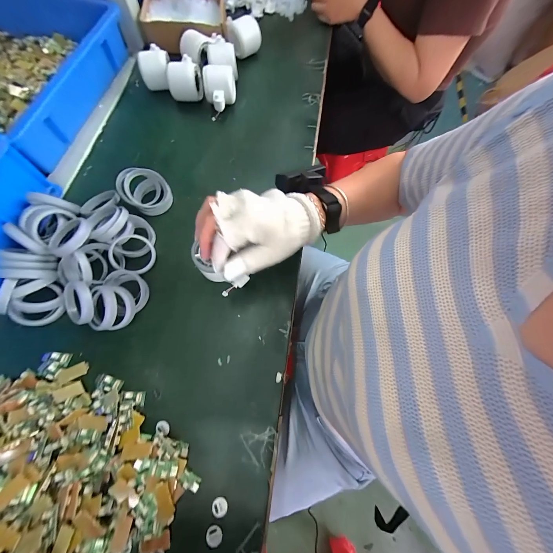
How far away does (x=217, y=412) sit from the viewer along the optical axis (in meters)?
0.30

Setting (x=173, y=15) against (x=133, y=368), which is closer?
(x=133, y=368)

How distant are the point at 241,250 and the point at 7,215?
1.114 feet

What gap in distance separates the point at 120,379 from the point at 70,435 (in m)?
0.08

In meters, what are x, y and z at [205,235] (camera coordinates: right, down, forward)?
(-0.082, -0.047, 0.272)

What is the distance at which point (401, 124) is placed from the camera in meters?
0.77

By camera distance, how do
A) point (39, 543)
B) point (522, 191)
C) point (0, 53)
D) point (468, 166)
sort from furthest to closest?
point (0, 53)
point (39, 543)
point (468, 166)
point (522, 191)

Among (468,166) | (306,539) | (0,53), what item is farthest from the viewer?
(306,539)

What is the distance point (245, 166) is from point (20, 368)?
44.4cm

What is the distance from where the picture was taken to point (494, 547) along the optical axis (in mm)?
139

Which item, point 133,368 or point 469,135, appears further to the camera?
point 133,368

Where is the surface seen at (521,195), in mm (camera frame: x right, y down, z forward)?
(166, -55, 159)

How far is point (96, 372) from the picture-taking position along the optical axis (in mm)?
300

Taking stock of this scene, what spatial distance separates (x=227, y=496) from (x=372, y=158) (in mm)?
1114

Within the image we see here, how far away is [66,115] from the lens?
1.360ft

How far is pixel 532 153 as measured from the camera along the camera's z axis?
160 mm

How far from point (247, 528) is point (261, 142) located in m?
0.57

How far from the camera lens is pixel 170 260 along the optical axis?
368 mm

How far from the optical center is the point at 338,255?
569 millimetres

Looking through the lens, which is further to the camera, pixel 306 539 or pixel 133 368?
pixel 306 539

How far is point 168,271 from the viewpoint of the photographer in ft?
1.20

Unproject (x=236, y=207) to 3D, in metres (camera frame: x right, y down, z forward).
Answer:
(-0.044, -0.076, 0.258)

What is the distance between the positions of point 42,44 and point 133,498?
859 millimetres
